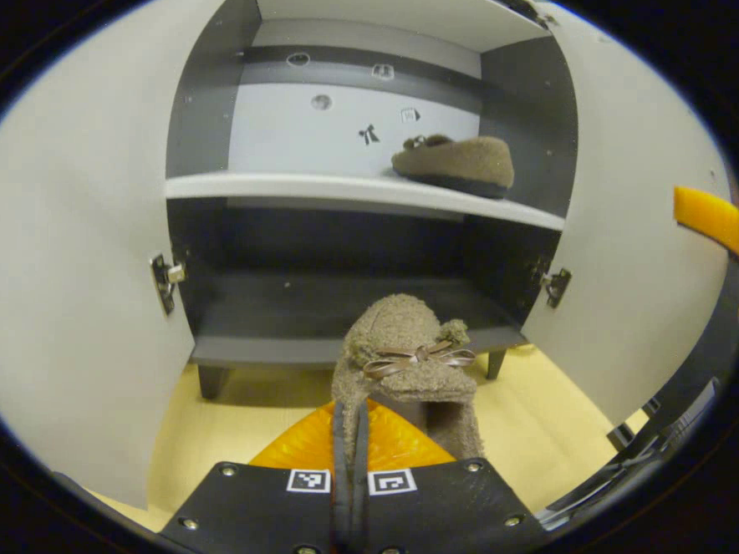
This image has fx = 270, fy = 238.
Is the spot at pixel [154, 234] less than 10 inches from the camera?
yes
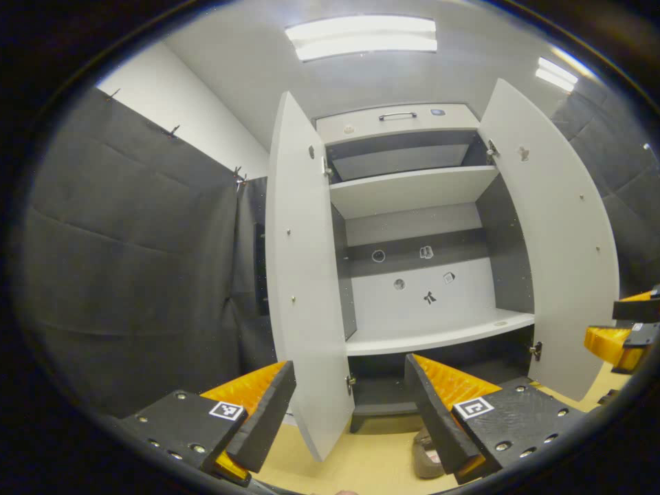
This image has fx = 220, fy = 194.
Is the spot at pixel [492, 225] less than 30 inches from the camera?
yes
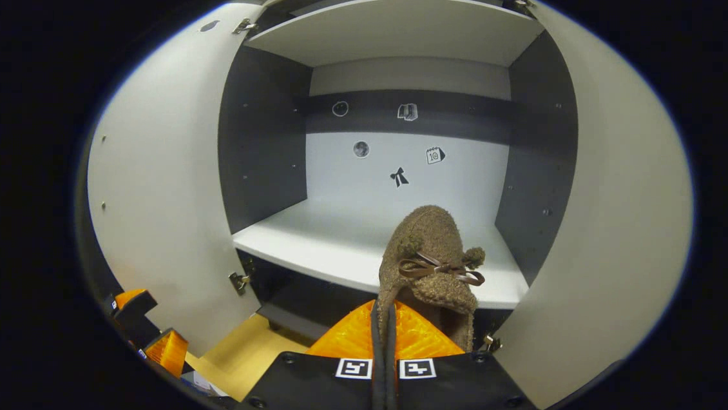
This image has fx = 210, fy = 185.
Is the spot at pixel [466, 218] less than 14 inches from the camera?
no
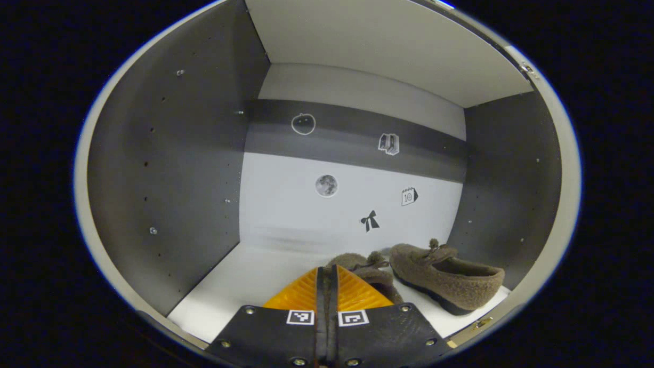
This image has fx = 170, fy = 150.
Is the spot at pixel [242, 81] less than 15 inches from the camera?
yes
